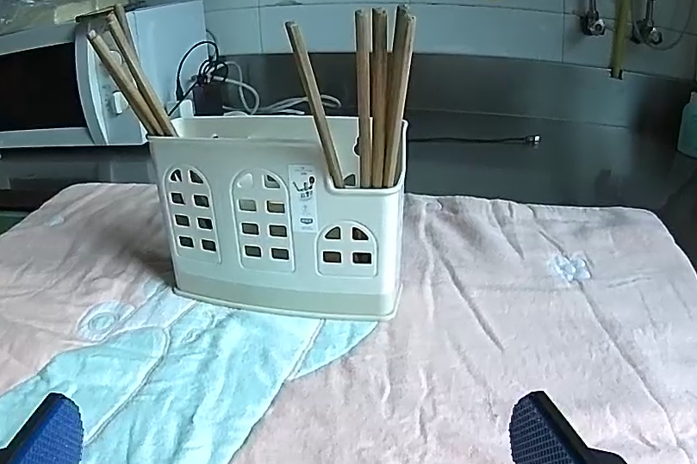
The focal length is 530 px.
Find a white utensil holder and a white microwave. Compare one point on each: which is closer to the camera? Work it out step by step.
White utensil holder: pixel (262, 232), depth ≈ 39.8 cm
White microwave: pixel (42, 84), depth ≈ 91.5 cm
Compare the depths: 39.8 < 91.5
Closer: white utensil holder
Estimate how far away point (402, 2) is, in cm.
100.8
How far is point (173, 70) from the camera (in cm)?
95.8
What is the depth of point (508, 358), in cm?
35.0
